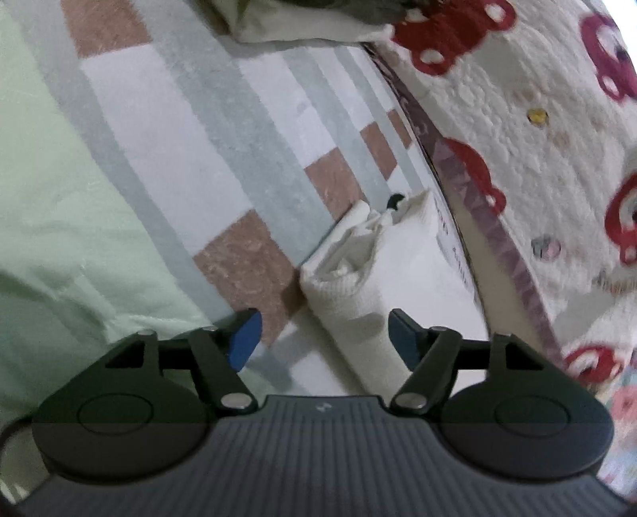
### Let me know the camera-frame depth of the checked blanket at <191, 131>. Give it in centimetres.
~15.2 centimetres

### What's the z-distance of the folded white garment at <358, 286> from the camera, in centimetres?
~16.6 centimetres

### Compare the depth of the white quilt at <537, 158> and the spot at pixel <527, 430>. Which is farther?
the white quilt at <537, 158>

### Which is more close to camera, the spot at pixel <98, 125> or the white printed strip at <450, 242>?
the spot at pixel <98, 125>

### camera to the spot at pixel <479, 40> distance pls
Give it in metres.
~0.374 metres

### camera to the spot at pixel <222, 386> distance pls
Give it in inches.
~2.6 inches

